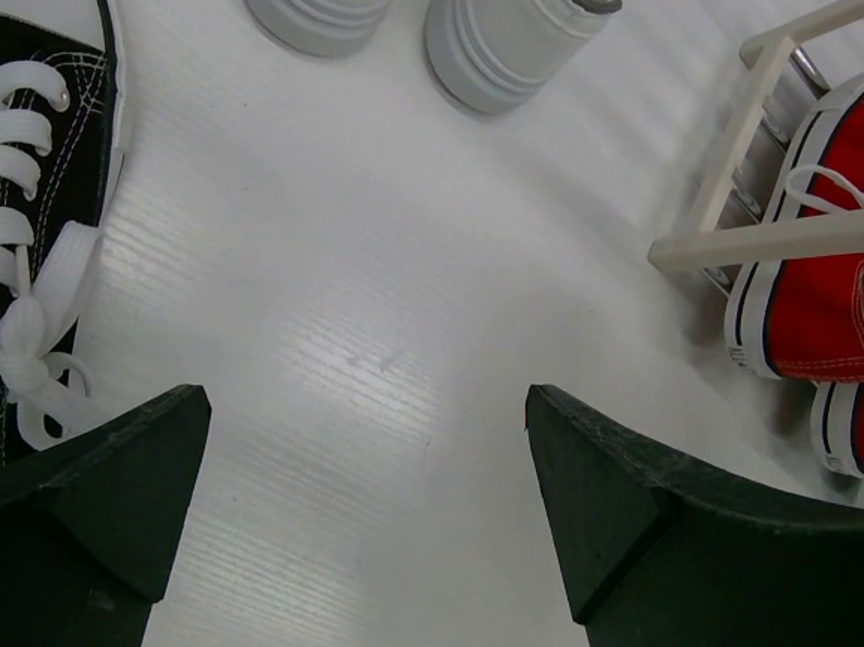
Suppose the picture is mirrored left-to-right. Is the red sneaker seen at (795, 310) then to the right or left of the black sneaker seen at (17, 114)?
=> Left
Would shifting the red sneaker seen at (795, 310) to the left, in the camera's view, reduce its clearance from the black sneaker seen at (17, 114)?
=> Yes
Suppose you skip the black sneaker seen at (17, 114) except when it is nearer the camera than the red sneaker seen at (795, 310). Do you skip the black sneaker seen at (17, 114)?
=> No
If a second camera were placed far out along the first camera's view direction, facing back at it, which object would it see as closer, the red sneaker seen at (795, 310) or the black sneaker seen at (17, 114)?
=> The red sneaker
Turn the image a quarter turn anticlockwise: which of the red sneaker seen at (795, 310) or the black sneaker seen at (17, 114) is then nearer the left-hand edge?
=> The black sneaker
